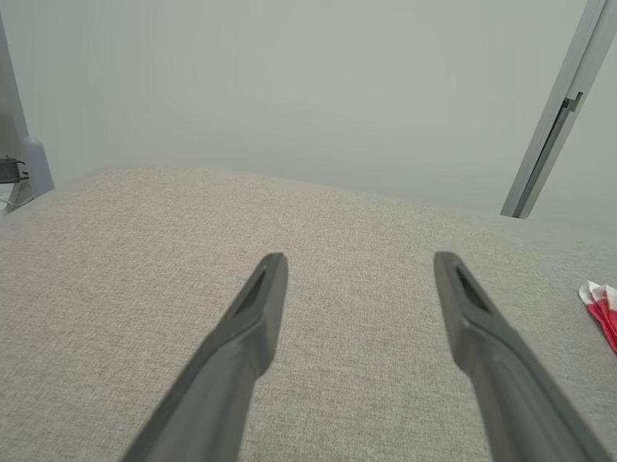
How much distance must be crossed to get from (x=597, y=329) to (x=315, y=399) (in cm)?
22.6

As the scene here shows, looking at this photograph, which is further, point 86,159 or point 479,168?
point 86,159

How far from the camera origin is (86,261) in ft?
0.958

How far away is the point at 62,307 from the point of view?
0.250 metres

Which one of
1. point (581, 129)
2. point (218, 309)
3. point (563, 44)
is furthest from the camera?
point (581, 129)

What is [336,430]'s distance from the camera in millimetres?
185

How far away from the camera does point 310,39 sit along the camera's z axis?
2.049ft

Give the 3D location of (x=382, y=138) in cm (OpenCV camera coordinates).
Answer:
(14.0, -17.7, 68.6)

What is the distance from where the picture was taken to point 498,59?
0.586 meters

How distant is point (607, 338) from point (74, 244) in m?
0.415

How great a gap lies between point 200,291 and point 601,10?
2.415ft

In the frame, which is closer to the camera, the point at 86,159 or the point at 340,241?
the point at 340,241

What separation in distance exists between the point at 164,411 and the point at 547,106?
758mm

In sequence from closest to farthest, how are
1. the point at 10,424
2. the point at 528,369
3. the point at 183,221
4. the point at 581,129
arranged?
1. the point at 528,369
2. the point at 10,424
3. the point at 183,221
4. the point at 581,129

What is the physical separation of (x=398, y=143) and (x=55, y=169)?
705 millimetres

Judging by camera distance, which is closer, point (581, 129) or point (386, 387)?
point (386, 387)

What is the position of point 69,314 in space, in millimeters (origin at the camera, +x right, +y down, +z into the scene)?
(-144, 51, 244)

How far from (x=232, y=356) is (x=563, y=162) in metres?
0.792

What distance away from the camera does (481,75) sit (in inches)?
23.72

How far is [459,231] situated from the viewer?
1.217 ft

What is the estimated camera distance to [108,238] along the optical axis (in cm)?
31.9

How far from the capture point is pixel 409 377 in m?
0.211

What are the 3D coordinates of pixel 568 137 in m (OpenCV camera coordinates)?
(0.494, -0.182, 0.630)
